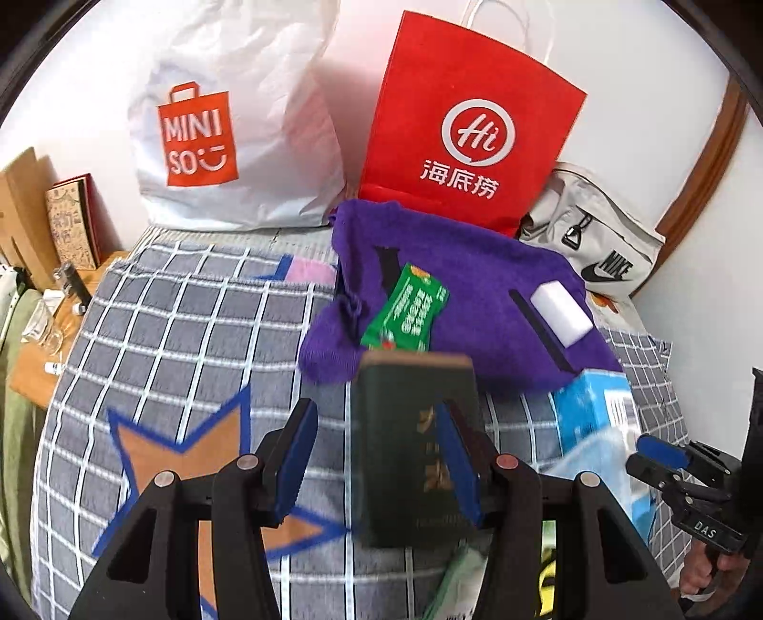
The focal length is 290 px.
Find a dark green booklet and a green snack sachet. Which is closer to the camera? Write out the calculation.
Dark green booklet: pixel (415, 452), depth: about 14.7 cm
Green snack sachet: pixel (408, 310), depth: about 26.6 cm
Depths: 14.7 < 26.6
Closer to the camera: dark green booklet
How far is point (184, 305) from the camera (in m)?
0.23
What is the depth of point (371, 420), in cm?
15.6
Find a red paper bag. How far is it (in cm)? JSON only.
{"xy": [470, 128], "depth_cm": 24.9}
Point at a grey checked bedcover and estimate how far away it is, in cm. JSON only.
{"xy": [181, 334], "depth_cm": 21.3}
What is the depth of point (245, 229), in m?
0.28
